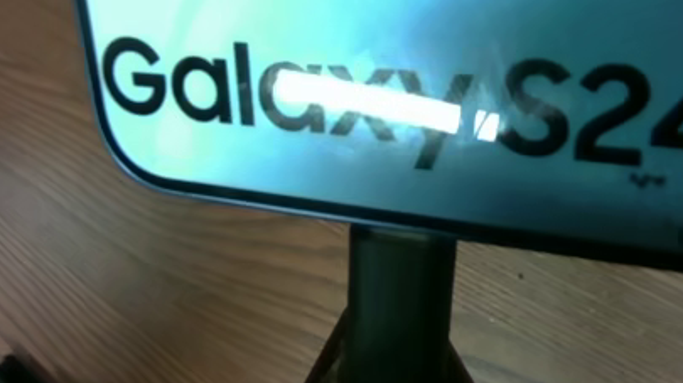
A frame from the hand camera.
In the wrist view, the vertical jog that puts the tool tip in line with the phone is 0.06 m up.
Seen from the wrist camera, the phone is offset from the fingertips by 0.01 m to the right.
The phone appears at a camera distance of 0.05 m.
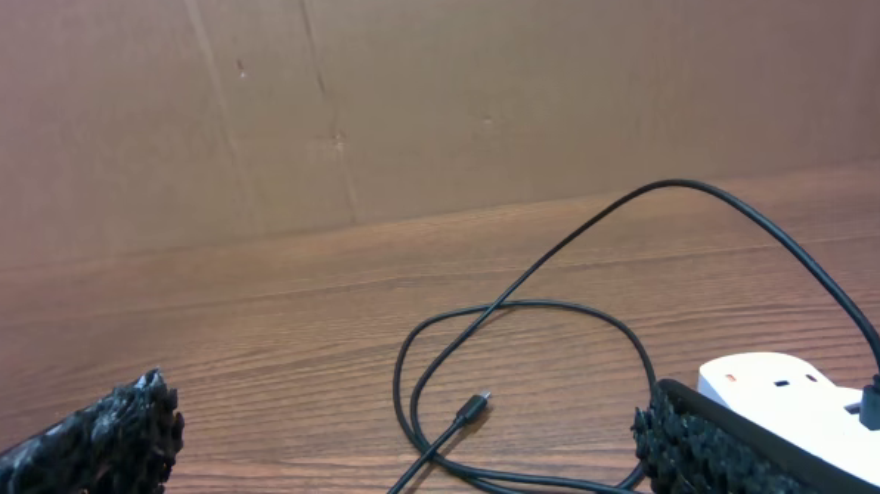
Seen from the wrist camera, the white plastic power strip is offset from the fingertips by 0.20 m to the right.
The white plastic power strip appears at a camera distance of 0.27 m.
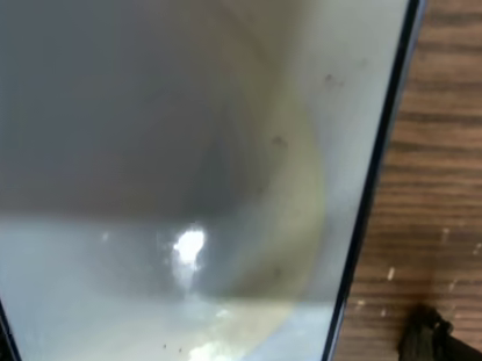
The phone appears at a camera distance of 0.06 m.
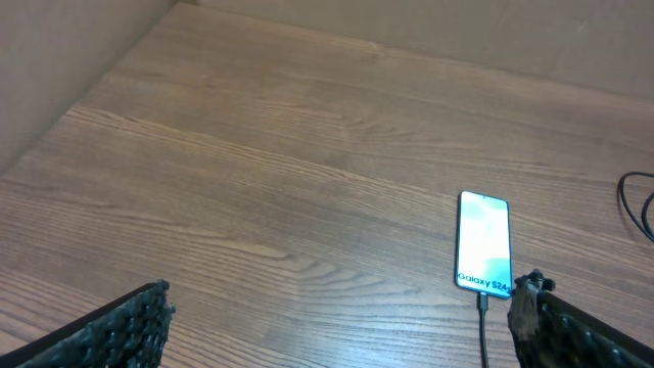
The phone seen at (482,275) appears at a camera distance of 0.45 m.
